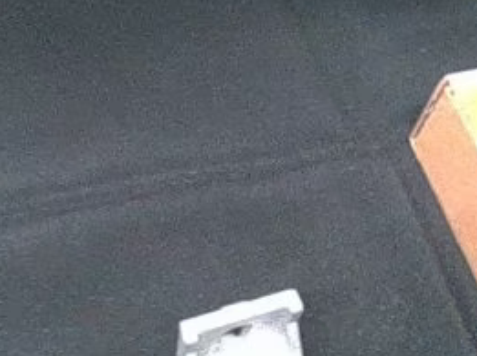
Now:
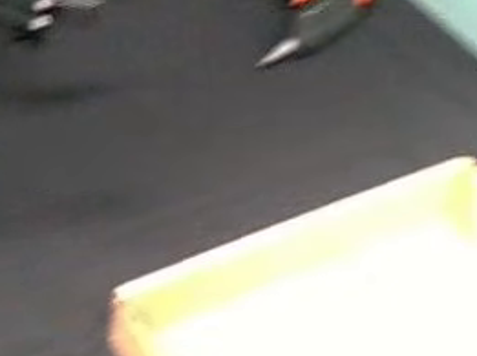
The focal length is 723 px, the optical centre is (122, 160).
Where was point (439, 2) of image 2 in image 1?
out of view
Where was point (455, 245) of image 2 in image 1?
out of view
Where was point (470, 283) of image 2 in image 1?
out of view
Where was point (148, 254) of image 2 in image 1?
[463, 58]
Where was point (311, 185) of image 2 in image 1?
out of view
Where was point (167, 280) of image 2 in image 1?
out of view
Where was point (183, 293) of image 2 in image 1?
out of view
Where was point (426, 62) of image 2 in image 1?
out of view
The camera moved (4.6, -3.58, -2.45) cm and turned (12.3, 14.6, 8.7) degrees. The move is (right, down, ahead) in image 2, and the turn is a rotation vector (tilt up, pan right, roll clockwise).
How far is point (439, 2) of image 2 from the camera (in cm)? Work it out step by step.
In image 1: out of view, so can't triangulate
Depth ≈ 84.6 cm
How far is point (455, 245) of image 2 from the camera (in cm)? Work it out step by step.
In image 1: out of view, so can't triangulate
Depth ≈ 37.2 cm
